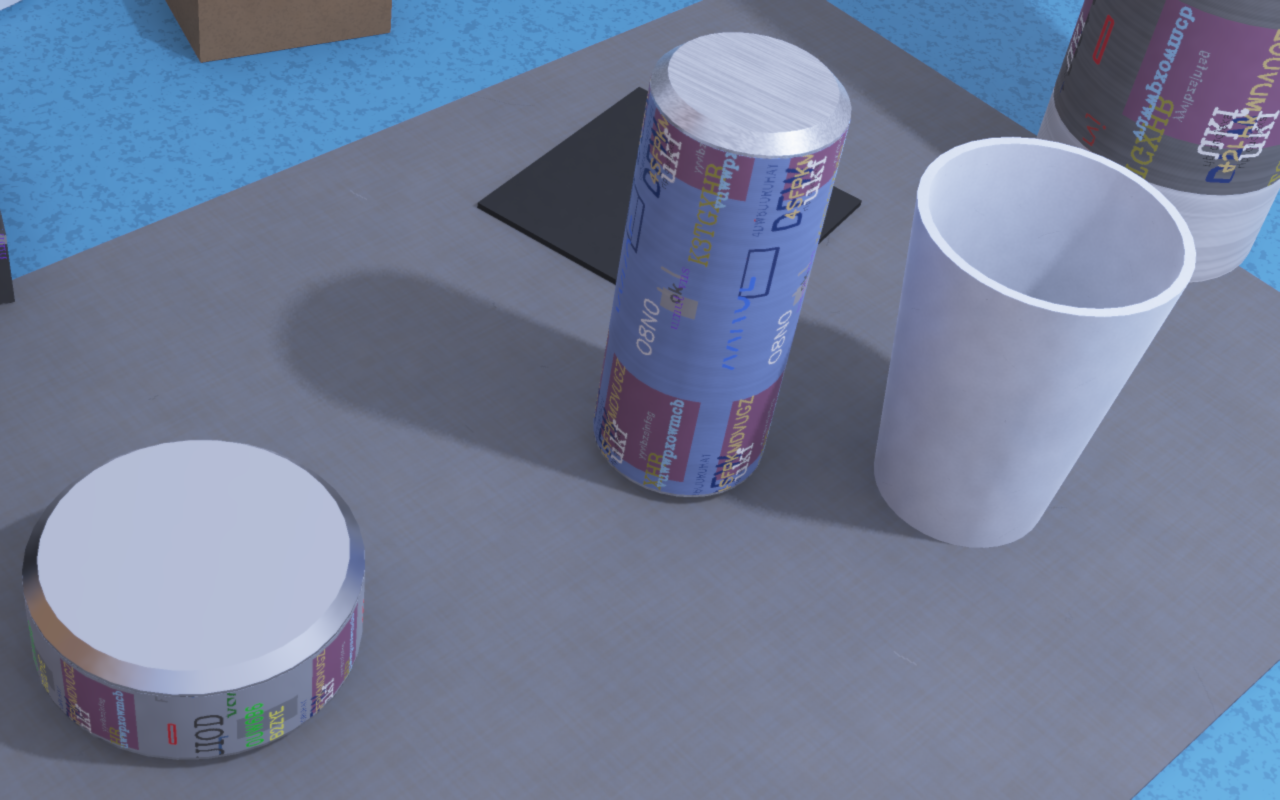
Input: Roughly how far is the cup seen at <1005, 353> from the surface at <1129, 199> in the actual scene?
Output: 7.0 cm.
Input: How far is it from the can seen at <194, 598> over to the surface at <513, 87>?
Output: 29.7 cm.
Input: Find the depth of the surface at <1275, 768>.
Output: 50.4 cm.
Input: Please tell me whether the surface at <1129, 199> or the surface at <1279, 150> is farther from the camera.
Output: The surface at <1279, 150>.
